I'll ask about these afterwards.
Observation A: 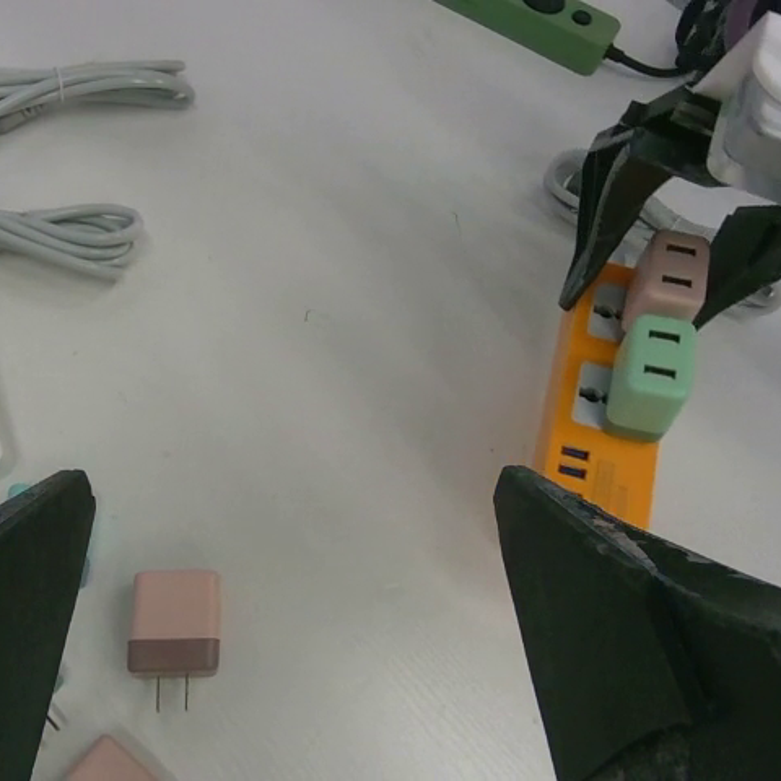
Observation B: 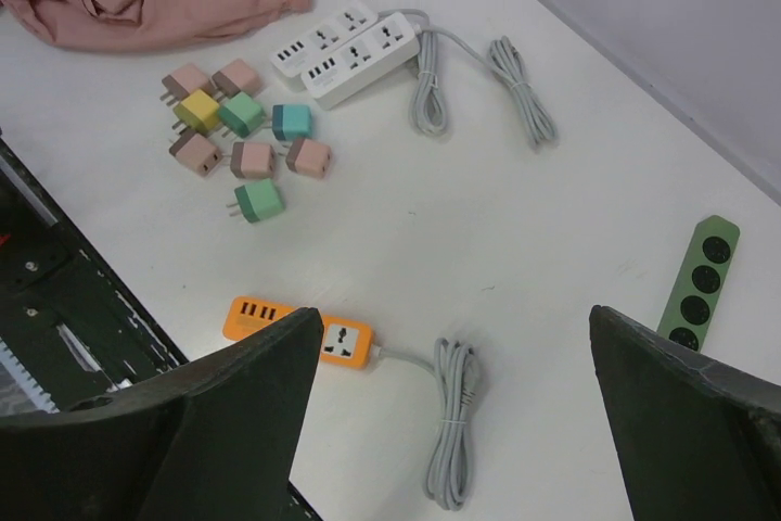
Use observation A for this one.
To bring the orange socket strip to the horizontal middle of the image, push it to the left.
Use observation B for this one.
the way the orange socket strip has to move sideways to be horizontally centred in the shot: right.
